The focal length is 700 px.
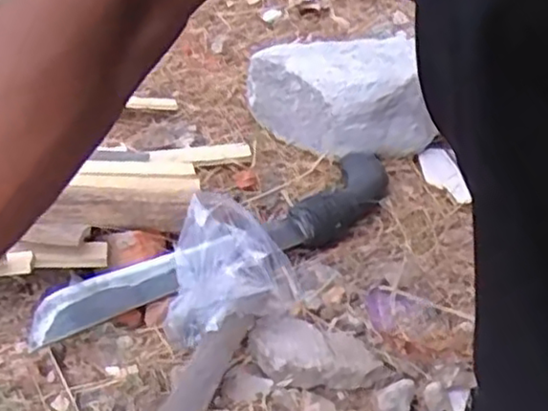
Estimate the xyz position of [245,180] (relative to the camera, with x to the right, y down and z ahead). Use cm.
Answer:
(-3.0, -2.7, 73.2)

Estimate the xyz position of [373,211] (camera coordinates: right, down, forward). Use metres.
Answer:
(0.100, 0.006, 0.705)

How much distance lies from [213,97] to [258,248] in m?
0.351

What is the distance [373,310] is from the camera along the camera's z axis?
626 millimetres

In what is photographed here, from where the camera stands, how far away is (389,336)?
590 mm

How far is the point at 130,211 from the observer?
605 mm

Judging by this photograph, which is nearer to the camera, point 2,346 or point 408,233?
point 2,346

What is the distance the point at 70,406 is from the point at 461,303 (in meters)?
0.357

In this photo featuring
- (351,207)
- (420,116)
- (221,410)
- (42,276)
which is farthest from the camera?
(420,116)

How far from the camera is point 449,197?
757 mm

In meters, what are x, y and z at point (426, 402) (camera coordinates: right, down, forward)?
(0.119, 0.154, 0.549)

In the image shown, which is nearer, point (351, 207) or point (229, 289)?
point (229, 289)

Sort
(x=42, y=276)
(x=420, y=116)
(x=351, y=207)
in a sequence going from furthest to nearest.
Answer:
(x=420, y=116)
(x=351, y=207)
(x=42, y=276)

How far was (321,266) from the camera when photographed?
0.653m

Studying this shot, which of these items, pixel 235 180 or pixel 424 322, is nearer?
pixel 424 322

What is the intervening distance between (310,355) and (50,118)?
0.316 metres

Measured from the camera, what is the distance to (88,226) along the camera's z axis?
1.937ft

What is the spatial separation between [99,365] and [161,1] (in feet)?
1.114

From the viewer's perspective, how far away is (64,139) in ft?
1.013

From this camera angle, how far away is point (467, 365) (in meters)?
0.576

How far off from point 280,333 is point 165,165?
0.230 meters

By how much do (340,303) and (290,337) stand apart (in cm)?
8.9

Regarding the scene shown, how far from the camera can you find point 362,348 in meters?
0.565
